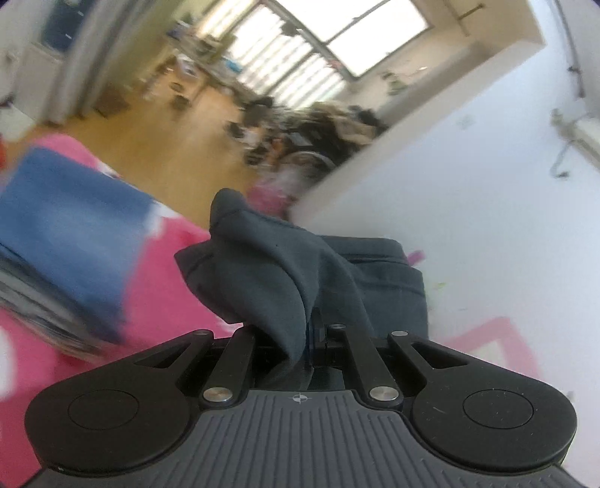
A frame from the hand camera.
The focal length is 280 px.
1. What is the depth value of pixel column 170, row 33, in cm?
I'd say 117.9 cm.
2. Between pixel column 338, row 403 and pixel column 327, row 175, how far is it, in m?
It comes to 1.943 m.
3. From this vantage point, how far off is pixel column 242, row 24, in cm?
I'd estimate 206.6 cm.
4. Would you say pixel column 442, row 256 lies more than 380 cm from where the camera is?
No.
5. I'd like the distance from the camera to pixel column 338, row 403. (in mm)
59 mm, roughly.
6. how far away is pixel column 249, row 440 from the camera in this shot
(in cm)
Somewhere near 4.6 cm.
